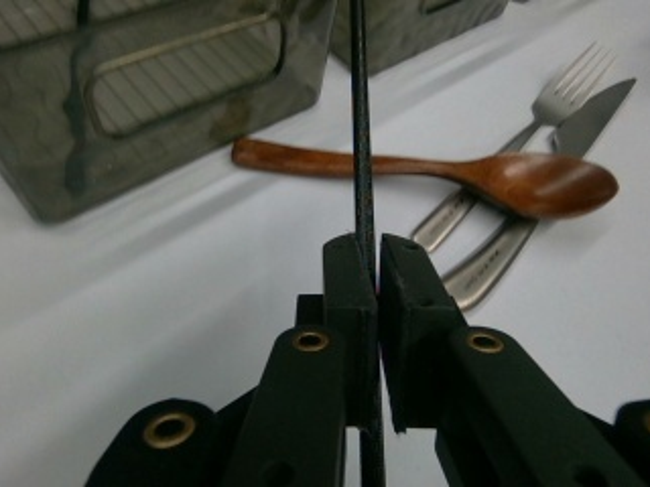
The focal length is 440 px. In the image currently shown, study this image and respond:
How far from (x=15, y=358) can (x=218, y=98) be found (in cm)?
12.5

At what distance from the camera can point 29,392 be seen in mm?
151

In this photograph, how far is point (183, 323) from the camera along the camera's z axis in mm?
171

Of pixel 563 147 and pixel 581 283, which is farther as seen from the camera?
pixel 563 147

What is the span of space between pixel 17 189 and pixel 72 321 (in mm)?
52

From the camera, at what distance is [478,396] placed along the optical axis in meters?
0.061

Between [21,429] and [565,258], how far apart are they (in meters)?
0.236

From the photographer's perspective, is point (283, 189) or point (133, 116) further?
point (283, 189)

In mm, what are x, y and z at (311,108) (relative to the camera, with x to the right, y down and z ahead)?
(-7, -74, 242)

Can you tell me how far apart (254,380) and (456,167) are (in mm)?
134

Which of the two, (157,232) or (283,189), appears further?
(283,189)

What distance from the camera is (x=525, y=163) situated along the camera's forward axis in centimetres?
21.5

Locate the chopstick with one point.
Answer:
[362,153]

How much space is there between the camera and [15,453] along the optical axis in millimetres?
141

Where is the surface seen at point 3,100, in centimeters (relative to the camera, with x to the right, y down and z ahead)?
(-9.6, -4.3, 13.1)

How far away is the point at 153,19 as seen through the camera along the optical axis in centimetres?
14.3

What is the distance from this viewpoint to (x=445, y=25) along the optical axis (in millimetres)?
275

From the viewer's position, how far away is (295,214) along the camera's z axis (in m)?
0.205
